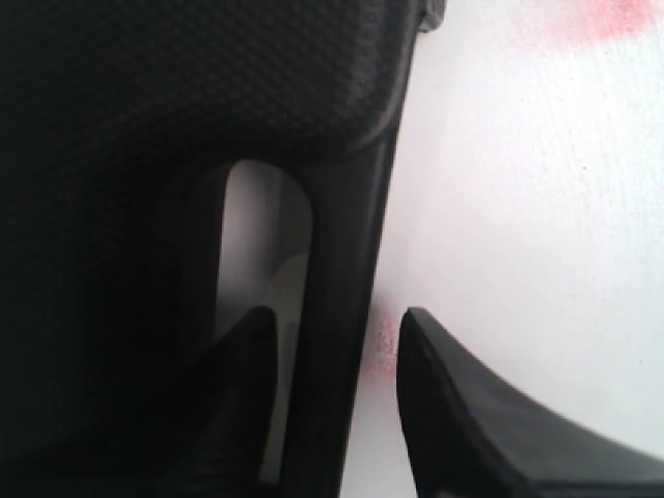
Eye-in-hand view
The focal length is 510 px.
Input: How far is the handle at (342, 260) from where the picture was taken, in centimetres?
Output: 9.9 centimetres
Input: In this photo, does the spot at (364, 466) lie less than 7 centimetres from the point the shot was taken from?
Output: no
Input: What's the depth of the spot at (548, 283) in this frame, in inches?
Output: 5.4 inches
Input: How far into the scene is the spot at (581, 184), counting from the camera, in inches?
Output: 5.1 inches
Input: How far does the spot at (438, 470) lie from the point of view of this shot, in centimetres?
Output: 8.3 centimetres
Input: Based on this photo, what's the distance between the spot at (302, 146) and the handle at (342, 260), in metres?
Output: 0.026 metres
